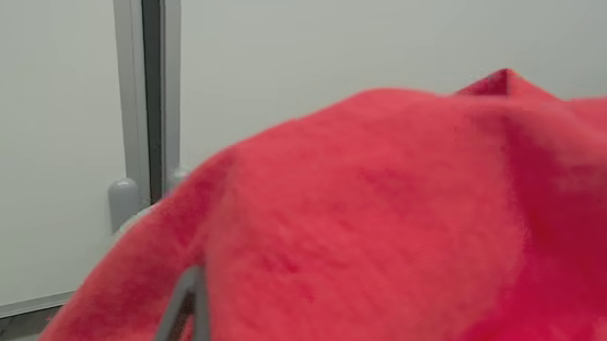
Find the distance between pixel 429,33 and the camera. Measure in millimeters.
798 millimeters

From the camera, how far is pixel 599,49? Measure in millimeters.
979 millimeters

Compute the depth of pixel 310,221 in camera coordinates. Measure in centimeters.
8.0 centimeters

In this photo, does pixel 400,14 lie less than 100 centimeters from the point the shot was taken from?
yes

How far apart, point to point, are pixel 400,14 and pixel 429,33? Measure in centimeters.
5.8 centimeters

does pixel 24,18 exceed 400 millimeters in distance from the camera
yes

